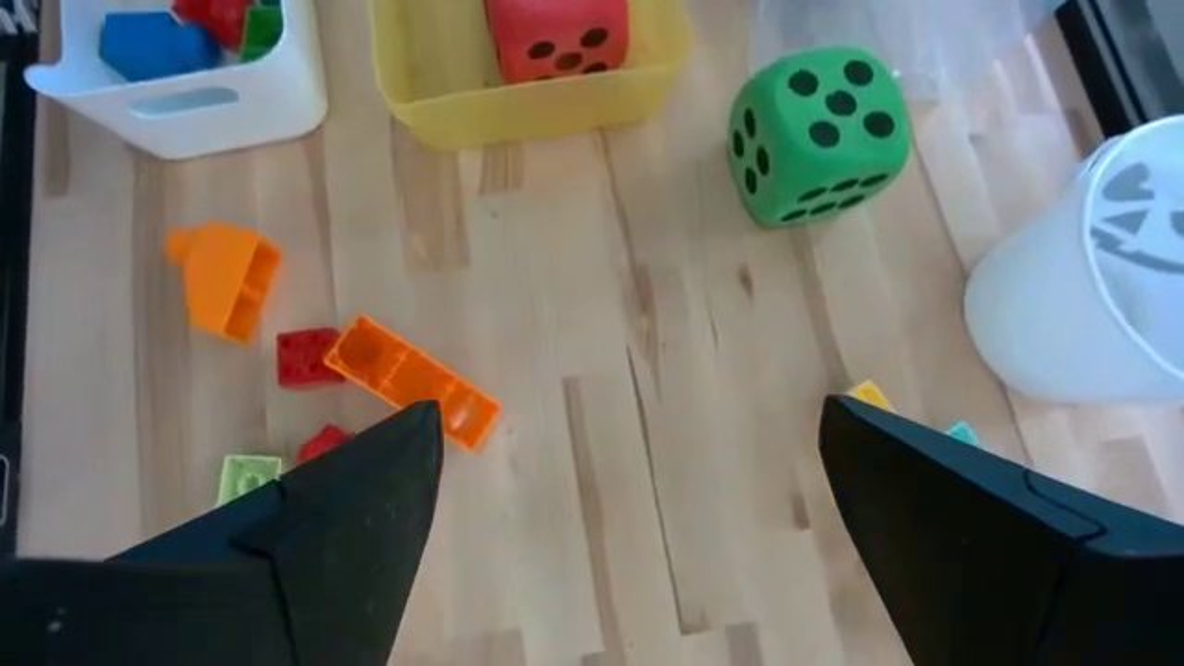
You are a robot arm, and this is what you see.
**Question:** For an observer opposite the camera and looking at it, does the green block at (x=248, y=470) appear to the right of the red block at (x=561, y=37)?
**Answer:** yes

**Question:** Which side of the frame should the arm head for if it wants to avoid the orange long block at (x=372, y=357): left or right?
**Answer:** right

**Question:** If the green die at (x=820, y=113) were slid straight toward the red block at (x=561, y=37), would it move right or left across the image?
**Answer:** left

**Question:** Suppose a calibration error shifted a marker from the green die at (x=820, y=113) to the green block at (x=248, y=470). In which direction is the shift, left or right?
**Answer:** left

